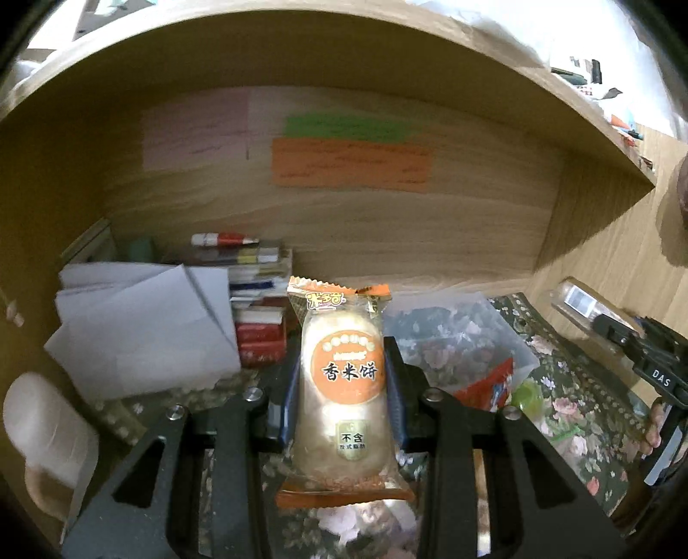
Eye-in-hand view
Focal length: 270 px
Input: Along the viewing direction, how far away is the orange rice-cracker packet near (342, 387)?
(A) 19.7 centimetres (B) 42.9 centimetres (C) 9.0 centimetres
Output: C
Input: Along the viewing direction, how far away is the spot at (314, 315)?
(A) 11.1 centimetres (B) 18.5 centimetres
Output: A
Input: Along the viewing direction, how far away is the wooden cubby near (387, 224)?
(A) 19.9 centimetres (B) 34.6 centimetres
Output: B
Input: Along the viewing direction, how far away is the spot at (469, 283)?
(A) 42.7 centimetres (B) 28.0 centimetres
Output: A
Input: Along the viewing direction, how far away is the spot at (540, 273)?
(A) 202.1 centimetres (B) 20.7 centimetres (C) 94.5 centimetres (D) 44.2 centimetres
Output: D
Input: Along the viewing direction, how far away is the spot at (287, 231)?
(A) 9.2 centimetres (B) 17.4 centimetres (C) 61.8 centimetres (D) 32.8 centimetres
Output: D
